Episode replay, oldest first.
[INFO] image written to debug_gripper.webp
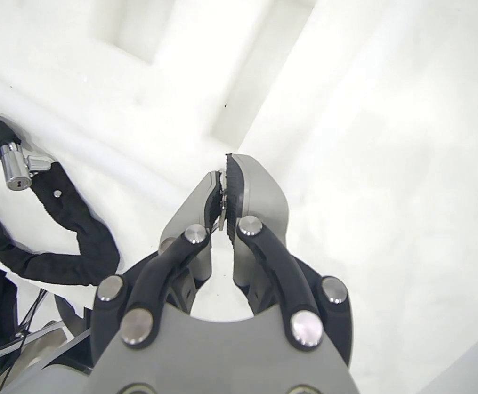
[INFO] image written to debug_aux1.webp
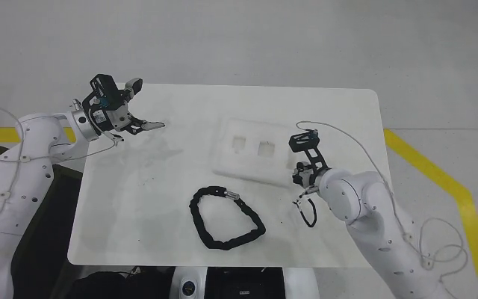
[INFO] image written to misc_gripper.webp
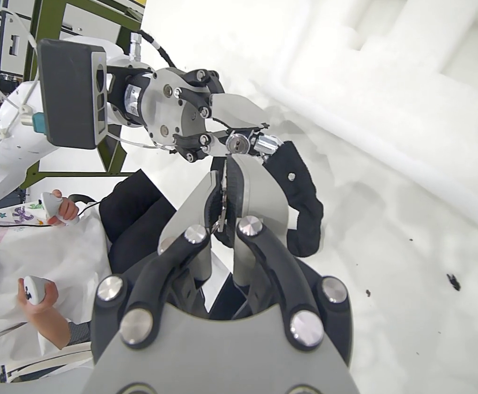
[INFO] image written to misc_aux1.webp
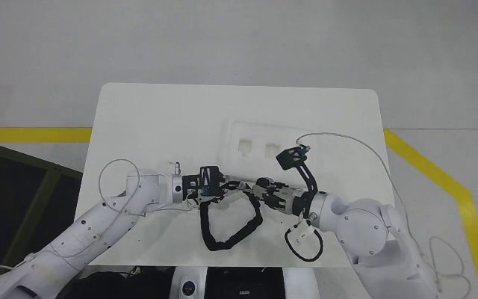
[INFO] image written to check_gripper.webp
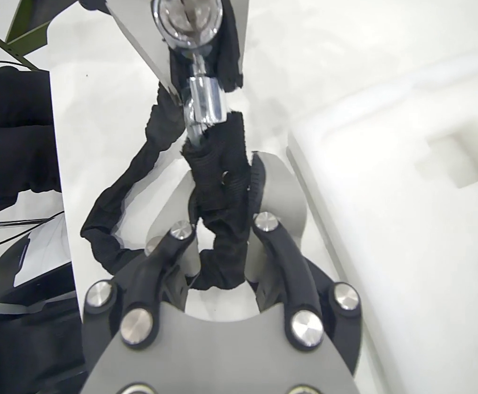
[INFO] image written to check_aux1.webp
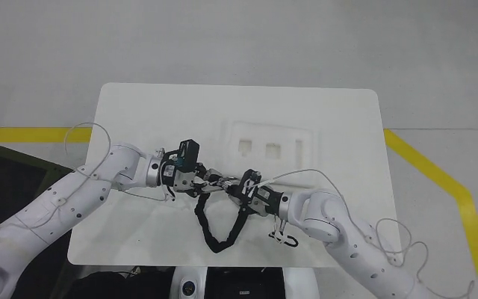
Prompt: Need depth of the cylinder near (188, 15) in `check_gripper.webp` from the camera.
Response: about 6.5 centimeters

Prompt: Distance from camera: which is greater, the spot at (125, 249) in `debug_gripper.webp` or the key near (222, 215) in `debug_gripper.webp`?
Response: the spot at (125, 249) in `debug_gripper.webp`

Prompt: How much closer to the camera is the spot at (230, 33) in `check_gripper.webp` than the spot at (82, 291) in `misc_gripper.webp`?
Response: 61.3 centimeters

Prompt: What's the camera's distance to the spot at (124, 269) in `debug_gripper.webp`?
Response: about 27.3 centimeters

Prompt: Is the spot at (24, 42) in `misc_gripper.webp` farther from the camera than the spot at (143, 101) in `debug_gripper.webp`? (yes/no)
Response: yes

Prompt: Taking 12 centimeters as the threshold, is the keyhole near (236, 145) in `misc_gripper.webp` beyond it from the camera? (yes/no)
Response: yes

